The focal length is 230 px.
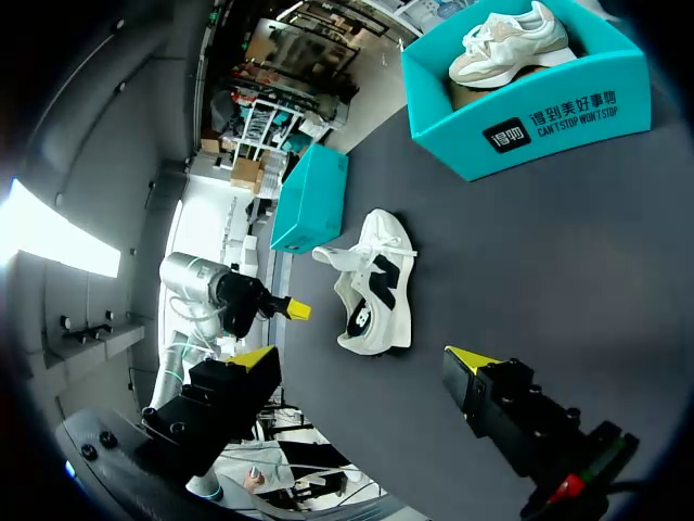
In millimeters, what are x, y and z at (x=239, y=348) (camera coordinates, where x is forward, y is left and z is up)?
(3791, 2403, -1592)

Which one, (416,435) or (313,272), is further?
(313,272)

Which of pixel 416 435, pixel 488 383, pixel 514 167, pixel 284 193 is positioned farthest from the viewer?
pixel 284 193

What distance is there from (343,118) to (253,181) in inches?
62.69

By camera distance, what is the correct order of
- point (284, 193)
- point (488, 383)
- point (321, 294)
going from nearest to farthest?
1. point (488, 383)
2. point (321, 294)
3. point (284, 193)

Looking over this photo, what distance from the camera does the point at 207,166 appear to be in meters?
3.941

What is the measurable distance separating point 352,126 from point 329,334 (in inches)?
113.75

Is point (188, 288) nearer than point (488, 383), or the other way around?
point (488, 383)

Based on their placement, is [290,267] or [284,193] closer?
[284,193]

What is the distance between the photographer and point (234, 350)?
3757mm

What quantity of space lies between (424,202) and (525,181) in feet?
0.672

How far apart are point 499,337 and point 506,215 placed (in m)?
0.172

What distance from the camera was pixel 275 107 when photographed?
2.594 m

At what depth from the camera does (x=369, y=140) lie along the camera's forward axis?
63.9 cm

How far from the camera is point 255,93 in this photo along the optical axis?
7.408 ft

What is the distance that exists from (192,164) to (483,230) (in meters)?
5.779

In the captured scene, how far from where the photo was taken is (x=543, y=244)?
0.225 m

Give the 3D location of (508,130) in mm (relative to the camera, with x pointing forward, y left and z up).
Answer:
(201, -180, 169)

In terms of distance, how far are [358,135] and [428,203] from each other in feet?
8.403

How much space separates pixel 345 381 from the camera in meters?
0.543

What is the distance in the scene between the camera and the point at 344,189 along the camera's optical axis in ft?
2.322

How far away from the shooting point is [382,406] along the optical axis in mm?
419

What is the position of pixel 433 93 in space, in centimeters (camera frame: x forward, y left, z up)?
(32.3, -13.4, 32.7)
